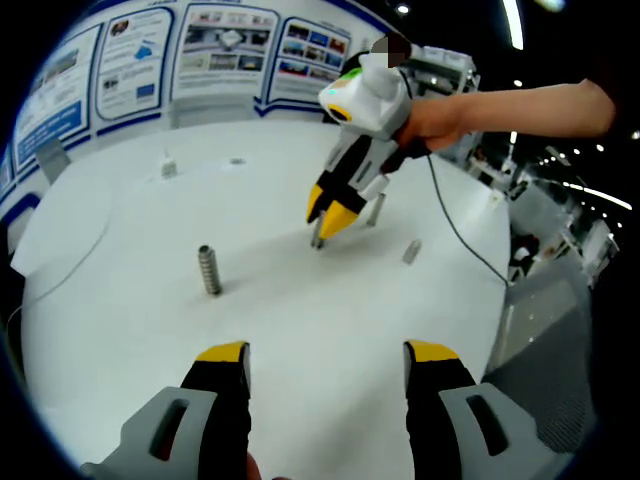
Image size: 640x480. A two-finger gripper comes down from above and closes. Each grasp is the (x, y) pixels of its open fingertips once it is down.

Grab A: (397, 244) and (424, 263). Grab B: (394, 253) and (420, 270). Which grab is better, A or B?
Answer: A

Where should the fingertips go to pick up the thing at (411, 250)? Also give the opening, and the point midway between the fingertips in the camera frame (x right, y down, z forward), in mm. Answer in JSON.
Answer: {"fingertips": [[401, 246], [421, 259]], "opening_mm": 37, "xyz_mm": [134, 13, 304]}

